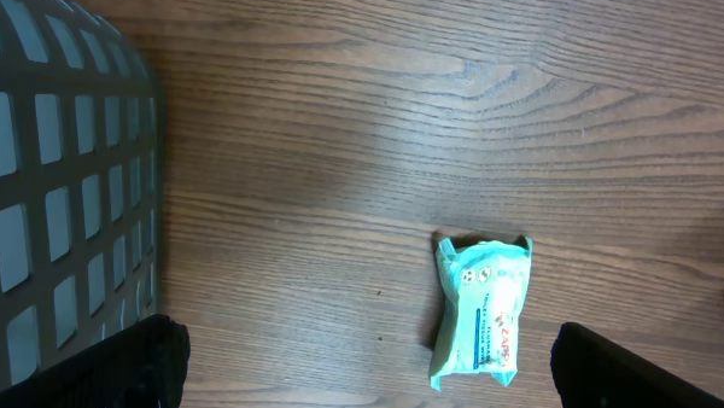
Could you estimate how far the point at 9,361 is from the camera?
0.125 meters

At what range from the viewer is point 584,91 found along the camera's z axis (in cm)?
27.8

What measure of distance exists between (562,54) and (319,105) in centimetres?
17.5

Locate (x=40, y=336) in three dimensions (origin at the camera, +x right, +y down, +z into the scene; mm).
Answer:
(-115, 47, 140)

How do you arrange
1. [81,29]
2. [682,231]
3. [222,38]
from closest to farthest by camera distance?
[81,29] → [222,38] → [682,231]

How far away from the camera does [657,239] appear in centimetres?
31.1

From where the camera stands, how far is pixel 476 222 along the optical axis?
302 mm

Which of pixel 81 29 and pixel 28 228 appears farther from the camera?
pixel 81 29

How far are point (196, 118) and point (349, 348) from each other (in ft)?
0.707

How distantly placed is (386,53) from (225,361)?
0.276 m

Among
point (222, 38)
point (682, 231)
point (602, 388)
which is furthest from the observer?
point (682, 231)

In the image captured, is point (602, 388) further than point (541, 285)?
No

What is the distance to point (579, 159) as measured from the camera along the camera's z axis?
0.956ft

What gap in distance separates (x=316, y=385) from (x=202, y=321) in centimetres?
11.1

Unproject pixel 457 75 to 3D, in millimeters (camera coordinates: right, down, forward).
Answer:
(67, -90, 272)

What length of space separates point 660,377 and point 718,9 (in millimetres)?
325

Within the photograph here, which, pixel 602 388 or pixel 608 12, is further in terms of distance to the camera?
pixel 608 12

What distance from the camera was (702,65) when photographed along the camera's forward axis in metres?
0.276

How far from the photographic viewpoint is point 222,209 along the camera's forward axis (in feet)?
0.960

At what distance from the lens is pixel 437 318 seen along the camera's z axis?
324mm

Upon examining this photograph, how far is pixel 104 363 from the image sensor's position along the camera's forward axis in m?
0.071

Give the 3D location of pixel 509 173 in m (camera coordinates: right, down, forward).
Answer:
(0.111, -0.023, 0.292)

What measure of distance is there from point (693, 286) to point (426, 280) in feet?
0.747
